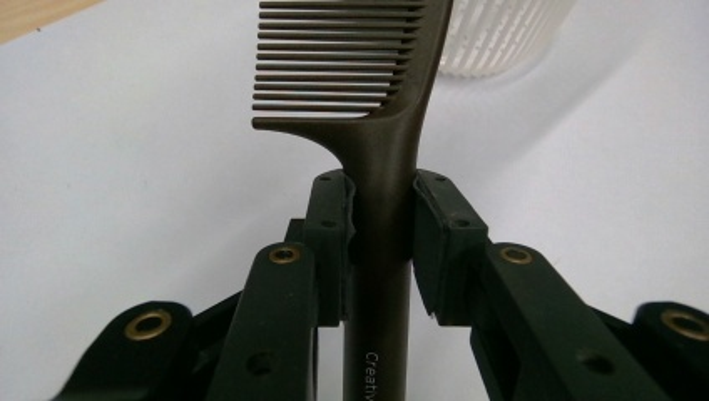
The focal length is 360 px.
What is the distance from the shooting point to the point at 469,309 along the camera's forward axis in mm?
80

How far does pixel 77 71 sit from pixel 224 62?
0.085m

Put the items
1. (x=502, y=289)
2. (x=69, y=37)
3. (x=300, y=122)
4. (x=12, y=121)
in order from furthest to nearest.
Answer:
(x=69, y=37) → (x=12, y=121) → (x=300, y=122) → (x=502, y=289)

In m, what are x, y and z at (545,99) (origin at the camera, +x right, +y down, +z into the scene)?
(0.115, -0.061, 0.218)

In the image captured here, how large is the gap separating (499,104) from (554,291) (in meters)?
0.176

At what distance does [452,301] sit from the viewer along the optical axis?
81 mm

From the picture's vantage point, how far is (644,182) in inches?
7.81

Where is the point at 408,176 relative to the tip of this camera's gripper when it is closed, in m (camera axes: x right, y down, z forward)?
(0.005, -0.009, -0.011)

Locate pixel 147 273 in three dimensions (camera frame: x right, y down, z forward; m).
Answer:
(-0.095, 0.033, 0.165)

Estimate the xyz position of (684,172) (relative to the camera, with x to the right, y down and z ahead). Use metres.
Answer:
(0.186, -0.016, 0.203)

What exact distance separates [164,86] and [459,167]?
174 mm

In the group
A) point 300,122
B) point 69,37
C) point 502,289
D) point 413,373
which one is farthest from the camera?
point 69,37

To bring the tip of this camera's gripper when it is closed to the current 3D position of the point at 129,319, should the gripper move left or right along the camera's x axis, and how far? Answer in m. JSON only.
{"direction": "left", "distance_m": 0.048}

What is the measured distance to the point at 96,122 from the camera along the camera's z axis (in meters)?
0.198

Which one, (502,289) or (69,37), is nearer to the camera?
(502,289)

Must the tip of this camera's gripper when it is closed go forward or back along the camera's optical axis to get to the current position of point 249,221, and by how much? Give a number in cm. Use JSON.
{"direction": "forward", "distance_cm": 6.6}

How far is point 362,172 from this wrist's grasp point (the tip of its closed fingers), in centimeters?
1.8

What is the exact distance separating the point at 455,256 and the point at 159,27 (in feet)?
0.798

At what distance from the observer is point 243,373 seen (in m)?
0.048

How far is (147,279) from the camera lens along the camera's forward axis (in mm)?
164

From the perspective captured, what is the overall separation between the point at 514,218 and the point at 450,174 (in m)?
0.039

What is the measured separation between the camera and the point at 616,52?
23.7cm

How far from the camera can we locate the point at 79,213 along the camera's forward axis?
0.177 m

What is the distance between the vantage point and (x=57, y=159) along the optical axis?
18.8 cm

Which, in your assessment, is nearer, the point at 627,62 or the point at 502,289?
the point at 502,289
